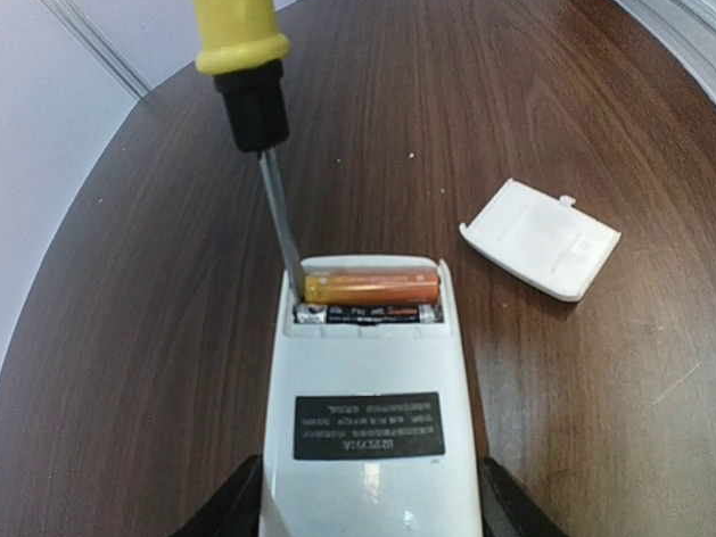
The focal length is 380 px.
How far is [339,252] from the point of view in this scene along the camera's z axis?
163mm

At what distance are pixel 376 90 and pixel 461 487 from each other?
0.217 meters

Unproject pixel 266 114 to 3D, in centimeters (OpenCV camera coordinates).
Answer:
(-1.8, -3.1, 7.1)

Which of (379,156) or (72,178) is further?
(72,178)

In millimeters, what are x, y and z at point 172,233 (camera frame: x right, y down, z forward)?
(-129, -25, 245)

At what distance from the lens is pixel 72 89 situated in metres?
0.509

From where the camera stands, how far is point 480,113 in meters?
0.171

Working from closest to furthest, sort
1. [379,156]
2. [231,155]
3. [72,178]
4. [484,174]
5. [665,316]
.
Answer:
[665,316] → [484,174] → [379,156] → [231,155] → [72,178]

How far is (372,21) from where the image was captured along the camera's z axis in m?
0.294

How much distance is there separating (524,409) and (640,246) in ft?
0.222

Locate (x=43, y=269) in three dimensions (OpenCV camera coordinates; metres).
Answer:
(-0.435, -0.003, 0.408)

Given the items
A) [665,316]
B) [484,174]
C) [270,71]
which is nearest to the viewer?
[270,71]

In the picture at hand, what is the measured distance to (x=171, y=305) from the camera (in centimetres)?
20.2

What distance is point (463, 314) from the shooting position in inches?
4.87

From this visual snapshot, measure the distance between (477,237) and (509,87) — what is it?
0.098 meters

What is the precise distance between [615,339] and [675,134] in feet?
0.322

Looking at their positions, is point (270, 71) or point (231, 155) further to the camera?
point (231, 155)

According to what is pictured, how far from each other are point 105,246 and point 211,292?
20.0 centimetres

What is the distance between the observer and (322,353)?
10.1 cm

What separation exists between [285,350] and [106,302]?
22.5 cm

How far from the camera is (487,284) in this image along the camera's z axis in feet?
0.410

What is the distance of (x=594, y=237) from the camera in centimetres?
11.3

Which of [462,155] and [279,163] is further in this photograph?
[279,163]
